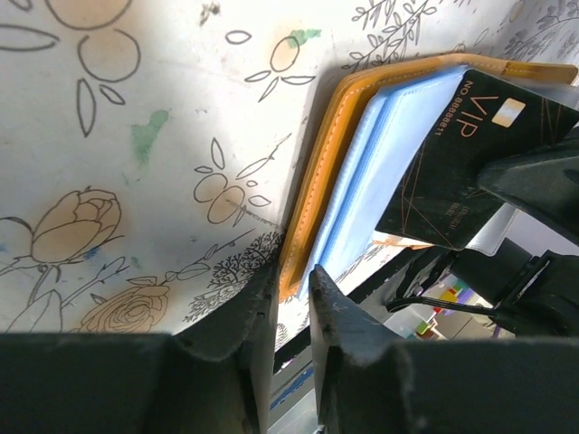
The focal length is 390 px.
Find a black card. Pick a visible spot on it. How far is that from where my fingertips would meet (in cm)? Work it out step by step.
Where the fingertips would meet: pixel (291, 270), depth ≈ 14.9 cm
Black card: pixel (498, 121), depth ≈ 16.2 cm
Ahead = object depth - fingertip depth = 16.2 - 14.9 = 1.3 cm
Right of the fingertips ≈ 8.7 cm
Down from the fingertips ≈ -6.1 cm
Total distance = √(ahead² + right² + down²) = √(1.3² + 8.7² + (-6.1)²) = 10.7 cm
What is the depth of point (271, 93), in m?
0.093
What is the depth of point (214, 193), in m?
0.101
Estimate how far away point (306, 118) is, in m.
0.108
